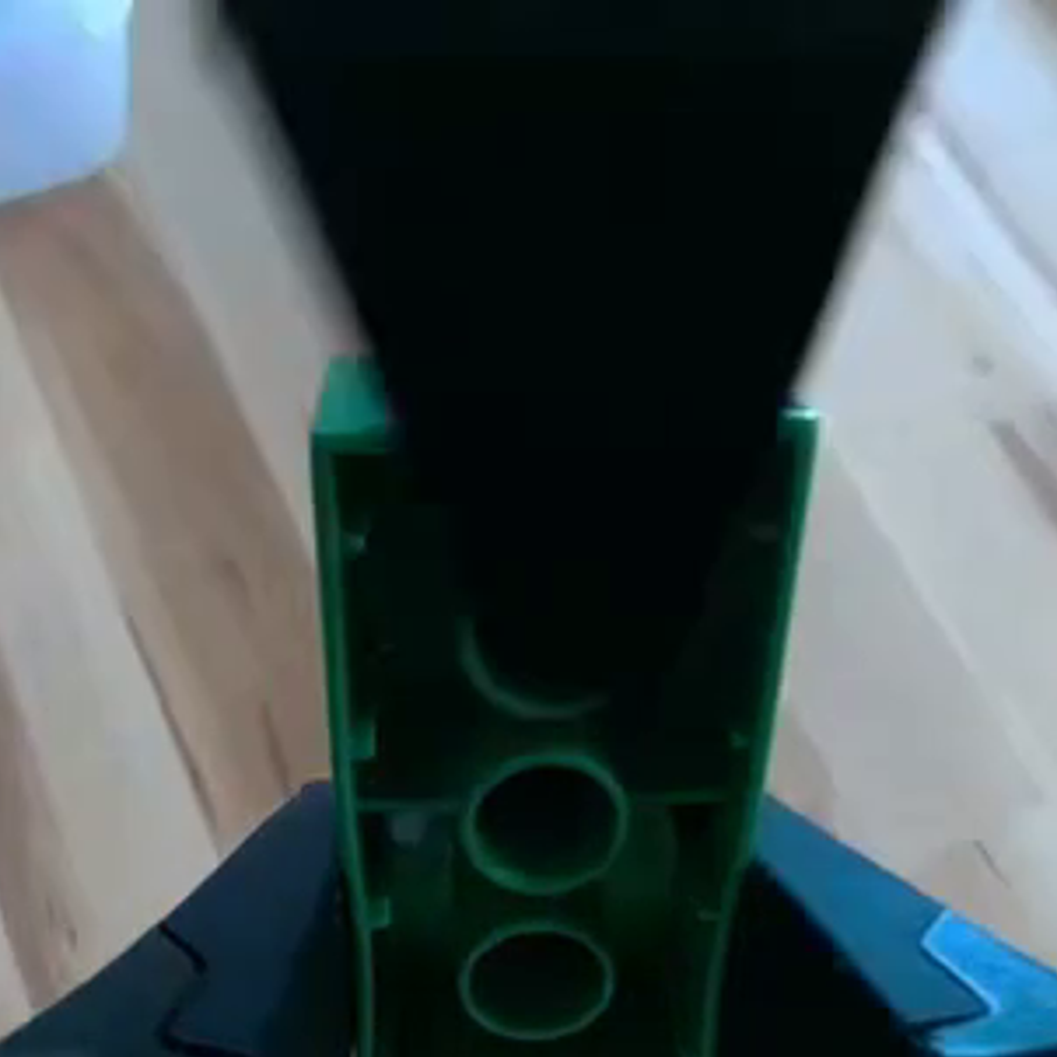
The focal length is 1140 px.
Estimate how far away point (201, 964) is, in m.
0.070
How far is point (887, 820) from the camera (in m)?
0.253
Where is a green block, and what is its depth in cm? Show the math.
Location: (544, 810)
Edges: (332, 742), (760, 789)
Size in pixels = √((760 - 332)² + (789 - 742)²) = 431 px
Actual size ≈ 3.1 cm
Distance = focal length × actual size / size in pixels = 1140 × 3.1 / 431 = 8.2 cm
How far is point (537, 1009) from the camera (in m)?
0.093
